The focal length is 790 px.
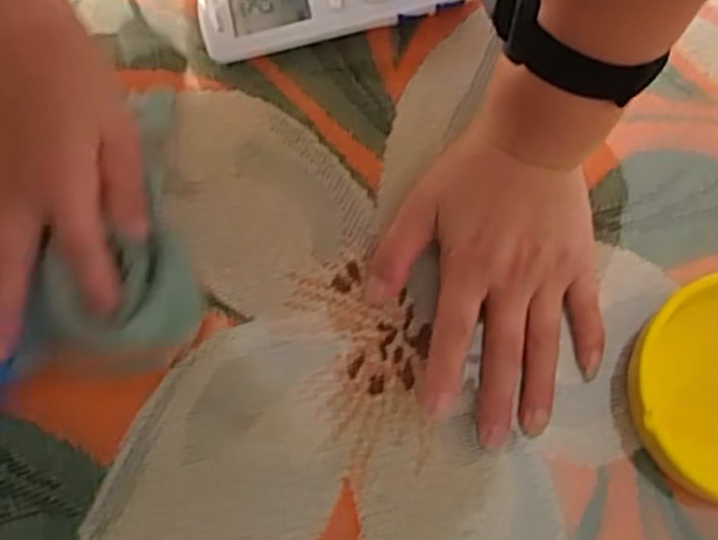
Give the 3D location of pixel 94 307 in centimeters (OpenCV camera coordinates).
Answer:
(-11.8, 1.7, 37.0)

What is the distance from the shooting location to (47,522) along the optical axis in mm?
380

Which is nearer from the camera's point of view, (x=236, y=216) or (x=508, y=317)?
(x=508, y=317)

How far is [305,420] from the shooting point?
1.256ft

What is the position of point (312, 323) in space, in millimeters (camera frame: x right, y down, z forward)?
(-22, 27, 398)

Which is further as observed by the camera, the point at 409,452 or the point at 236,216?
the point at 236,216

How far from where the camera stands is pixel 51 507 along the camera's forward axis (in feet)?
1.252

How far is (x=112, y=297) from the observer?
0.372 meters

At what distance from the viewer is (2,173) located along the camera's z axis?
0.376 metres

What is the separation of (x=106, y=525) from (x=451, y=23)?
311 mm

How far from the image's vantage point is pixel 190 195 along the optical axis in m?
0.422

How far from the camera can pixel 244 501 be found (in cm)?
37.5

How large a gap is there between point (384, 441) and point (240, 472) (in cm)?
6.9

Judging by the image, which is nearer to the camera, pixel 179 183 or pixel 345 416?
pixel 345 416

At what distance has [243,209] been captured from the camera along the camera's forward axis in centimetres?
41.8

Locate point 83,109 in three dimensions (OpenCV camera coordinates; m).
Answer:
(-0.126, -0.074, 0.376)

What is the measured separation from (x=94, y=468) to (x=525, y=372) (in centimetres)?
20.7

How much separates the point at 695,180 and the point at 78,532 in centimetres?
34.7

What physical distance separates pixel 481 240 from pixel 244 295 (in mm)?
123

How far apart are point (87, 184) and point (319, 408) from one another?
0.492ft

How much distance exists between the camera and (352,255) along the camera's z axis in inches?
15.98
